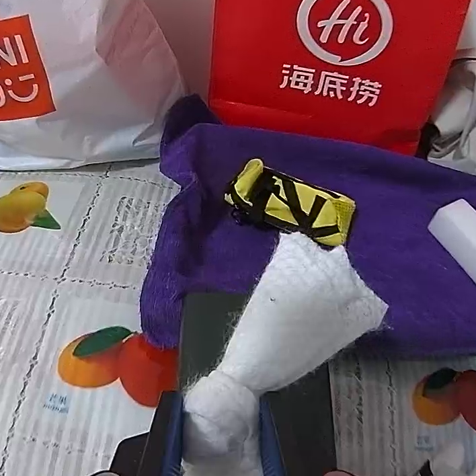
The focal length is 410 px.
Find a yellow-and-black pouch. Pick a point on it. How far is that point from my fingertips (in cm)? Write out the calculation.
Where the fingertips would meet: pixel (219, 406), depth ≈ 13.1 cm
Yellow-and-black pouch: pixel (265, 197), depth ≈ 33.4 cm
Ahead = object depth − fingertip depth = 33.4 − 13.1 = 20.3 cm
Right of the fingertips ≈ 3.8 cm
Down from the fingertips ≈ -11.9 cm
Total distance = √(ahead² + right² + down²) = √(20.3² + 3.8² + (-11.9)²) = 23.8 cm
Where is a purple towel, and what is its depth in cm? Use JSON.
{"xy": [418, 188], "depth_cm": 39.1}
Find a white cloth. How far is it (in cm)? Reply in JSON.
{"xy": [310, 306], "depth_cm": 11.7}
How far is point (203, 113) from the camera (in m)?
0.378
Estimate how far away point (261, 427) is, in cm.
11.1
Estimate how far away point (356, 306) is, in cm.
11.9
